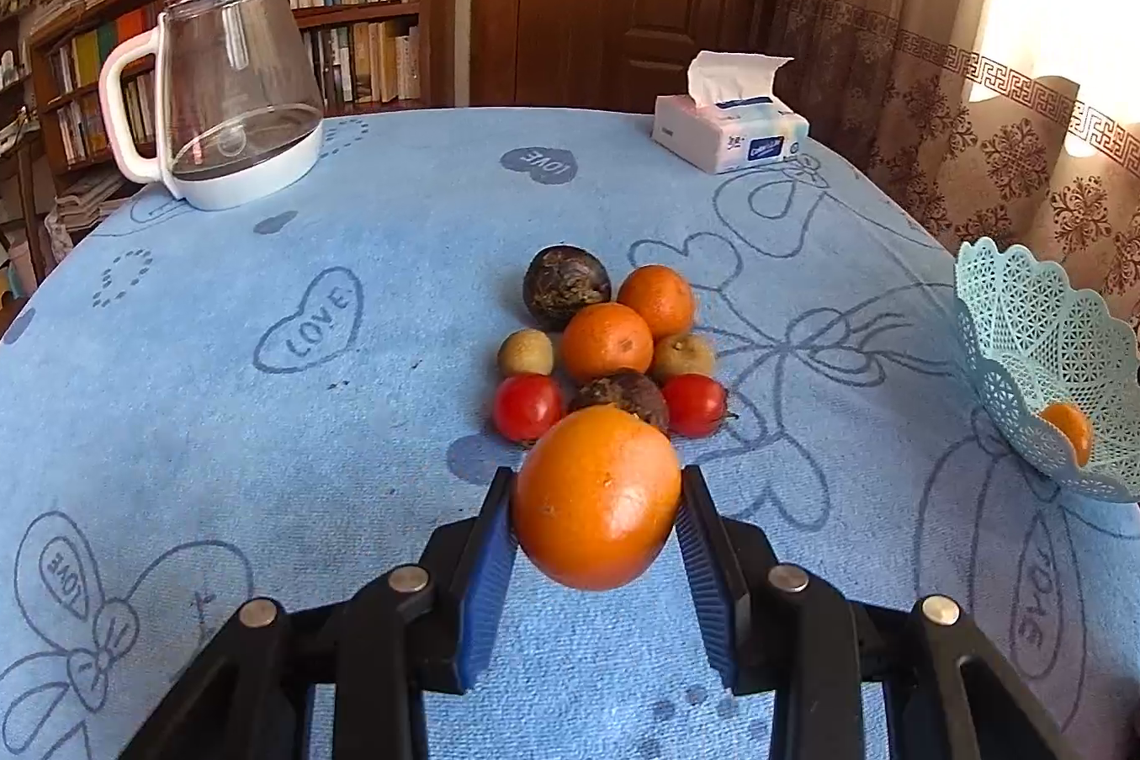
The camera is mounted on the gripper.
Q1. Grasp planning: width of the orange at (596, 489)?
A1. About 3.3 centimeters.

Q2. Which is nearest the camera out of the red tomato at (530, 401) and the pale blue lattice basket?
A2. The red tomato.

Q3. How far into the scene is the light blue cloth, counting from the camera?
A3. About 19.9 centimeters.

